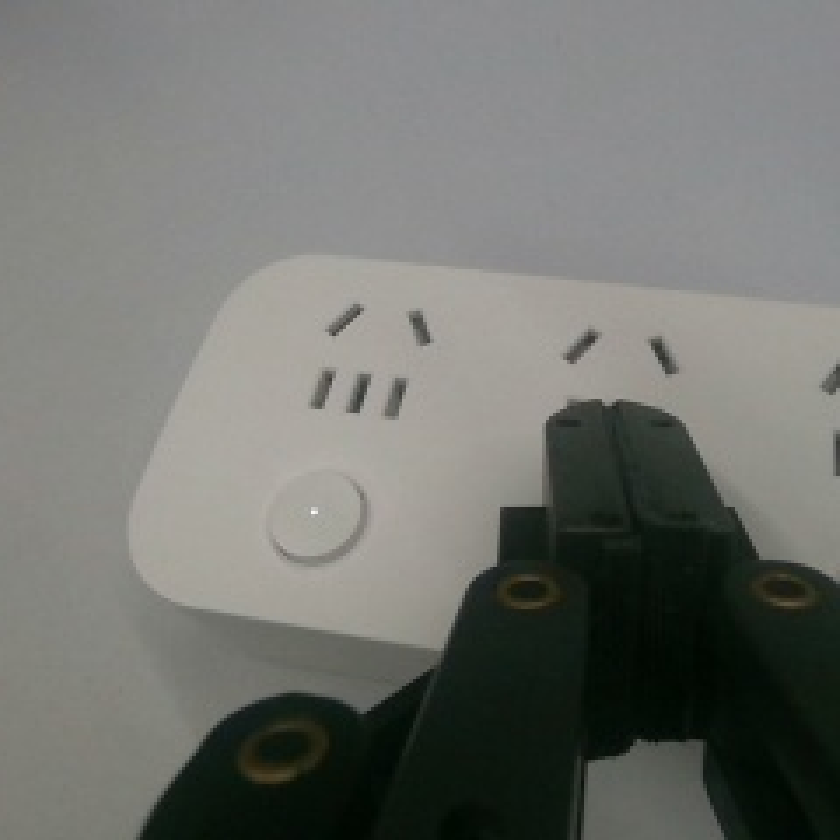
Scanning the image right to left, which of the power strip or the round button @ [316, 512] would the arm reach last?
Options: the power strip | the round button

the round button

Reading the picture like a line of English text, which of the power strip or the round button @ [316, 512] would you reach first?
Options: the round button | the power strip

the round button

